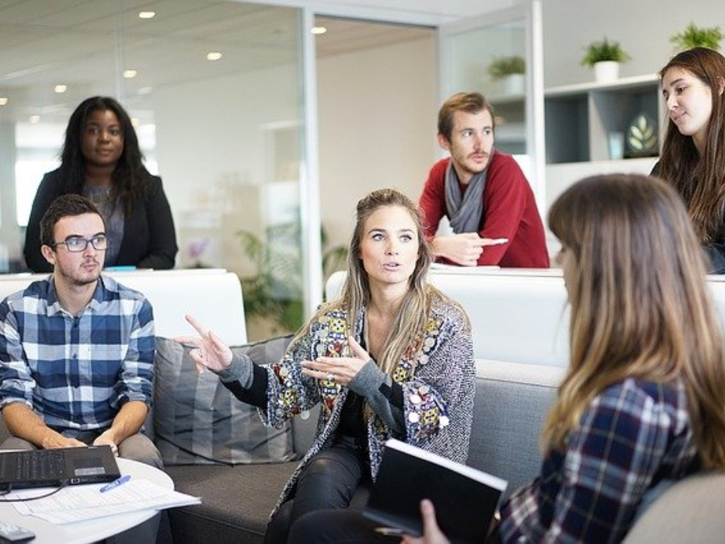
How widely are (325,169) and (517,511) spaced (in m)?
7.67

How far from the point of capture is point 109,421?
3248 mm

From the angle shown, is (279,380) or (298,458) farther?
(298,458)

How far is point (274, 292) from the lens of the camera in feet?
20.5

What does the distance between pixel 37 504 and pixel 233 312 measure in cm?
178

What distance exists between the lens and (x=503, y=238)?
3802mm

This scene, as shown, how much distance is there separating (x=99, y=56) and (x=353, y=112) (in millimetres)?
3716

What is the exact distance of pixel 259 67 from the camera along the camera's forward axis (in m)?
6.10

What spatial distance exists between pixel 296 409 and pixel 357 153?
6336 mm

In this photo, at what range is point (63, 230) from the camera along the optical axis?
3222 millimetres

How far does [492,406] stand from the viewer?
2838 millimetres

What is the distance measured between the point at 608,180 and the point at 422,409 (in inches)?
40.3

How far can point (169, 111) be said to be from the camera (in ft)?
19.1

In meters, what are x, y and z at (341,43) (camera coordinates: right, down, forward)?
(-0.16, -1.70, 8.52)

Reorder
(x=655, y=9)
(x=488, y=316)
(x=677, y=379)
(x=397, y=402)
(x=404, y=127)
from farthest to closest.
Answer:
1. (x=404, y=127)
2. (x=655, y=9)
3. (x=488, y=316)
4. (x=397, y=402)
5. (x=677, y=379)

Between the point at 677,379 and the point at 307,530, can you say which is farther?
the point at 307,530

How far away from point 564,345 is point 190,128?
3.33 meters

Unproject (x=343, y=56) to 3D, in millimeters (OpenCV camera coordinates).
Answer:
(-147, -1704, 9064)

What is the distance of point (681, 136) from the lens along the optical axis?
10.3 feet

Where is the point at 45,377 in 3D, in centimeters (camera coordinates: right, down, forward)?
(-89, 30, 324)

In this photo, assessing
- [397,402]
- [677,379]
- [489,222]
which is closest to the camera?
[677,379]

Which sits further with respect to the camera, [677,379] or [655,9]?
[655,9]

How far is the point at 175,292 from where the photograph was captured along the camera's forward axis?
12.5 ft
